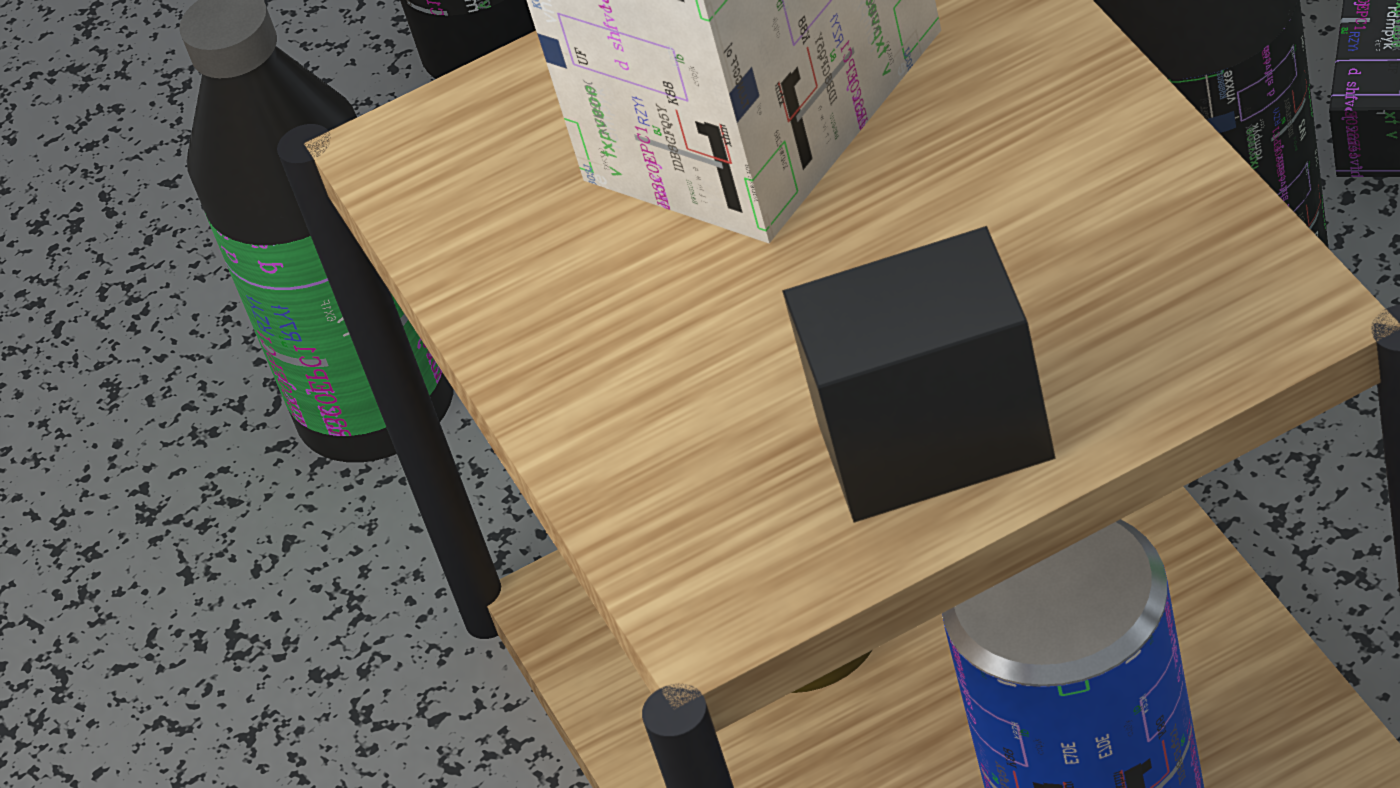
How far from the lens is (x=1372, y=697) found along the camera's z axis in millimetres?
1219

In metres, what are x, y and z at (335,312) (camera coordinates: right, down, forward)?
(-0.127, -0.028, 1.324)

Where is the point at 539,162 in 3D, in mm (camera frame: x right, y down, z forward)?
(-48, -69, 1123)

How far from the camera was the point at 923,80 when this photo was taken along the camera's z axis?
1.113 meters

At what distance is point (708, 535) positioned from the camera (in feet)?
3.317

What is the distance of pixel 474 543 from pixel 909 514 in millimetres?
308

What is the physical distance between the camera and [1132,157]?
1074mm

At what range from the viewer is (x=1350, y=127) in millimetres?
1356

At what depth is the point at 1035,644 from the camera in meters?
1.085

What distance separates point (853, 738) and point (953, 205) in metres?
0.228

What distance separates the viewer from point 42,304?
57.98 inches

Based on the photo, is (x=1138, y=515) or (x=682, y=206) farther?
(x=1138, y=515)

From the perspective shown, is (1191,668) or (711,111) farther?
(1191,668)

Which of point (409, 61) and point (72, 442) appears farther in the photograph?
point (409, 61)

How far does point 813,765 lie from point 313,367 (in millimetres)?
247

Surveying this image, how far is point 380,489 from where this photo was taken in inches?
53.93

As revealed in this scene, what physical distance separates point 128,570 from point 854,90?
40.2 centimetres
